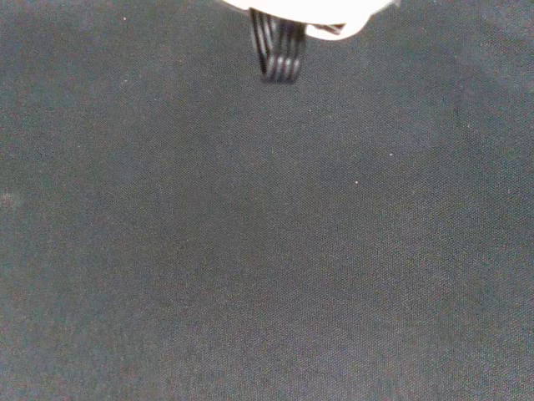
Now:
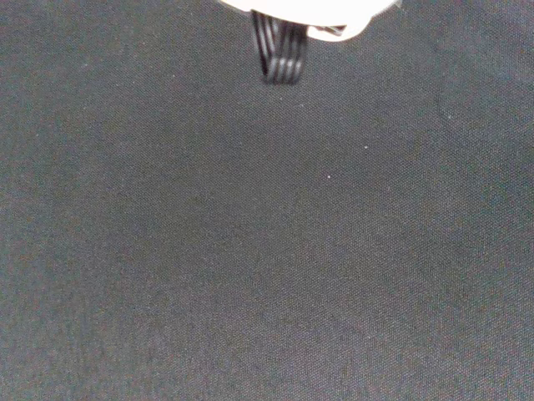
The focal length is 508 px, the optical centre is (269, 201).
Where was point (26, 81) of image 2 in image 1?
[68, 96]
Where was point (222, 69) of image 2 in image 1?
[254, 84]
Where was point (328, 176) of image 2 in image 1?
[355, 182]
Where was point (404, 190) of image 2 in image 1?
[427, 193]
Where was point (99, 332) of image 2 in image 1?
[139, 332]
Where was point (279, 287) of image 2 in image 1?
[311, 286]
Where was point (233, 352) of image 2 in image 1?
[268, 348]
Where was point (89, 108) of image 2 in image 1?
[129, 121]
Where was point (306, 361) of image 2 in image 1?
[338, 355]
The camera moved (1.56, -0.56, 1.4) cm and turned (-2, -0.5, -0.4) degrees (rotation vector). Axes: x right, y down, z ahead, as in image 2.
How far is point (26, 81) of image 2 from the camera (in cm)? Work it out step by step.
In image 1: (68, 96)
Lens distortion: small
Without the rotation = (68, 96) rotated by (2, 0.5, 0.4) degrees = (72, 76)
Parallax in x = 72 - 26 = 46 px
Pixels from centre = 72 - 269 = -197 px
Depth = (focal length * move right - pixels from centre * move ahead) / parallax = (508 * 1.56 - (-197) * 1.4) / 46 = (792.48 - (-275.8)) / 46 = 1068.28 / 46 = 23.2 cm
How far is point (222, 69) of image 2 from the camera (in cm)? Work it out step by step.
In image 1: (254, 84)
Lens distortion: small
Without the rotation = (254, 84) rotated by (2, 0.5, 0.4) degrees = (259, 65)
Parallax in x = 259 - 222 = 37 px
Pixels from centre = 259 - 269 = -10 px
Depth = (focal length * move right - pixels from centre * move ahead) / parallax = (508 * 1.56 - (-10) * 1.4) / 37 = (792.48 - (-14)) / 37 = 806.48 / 37 = 21.8 cm
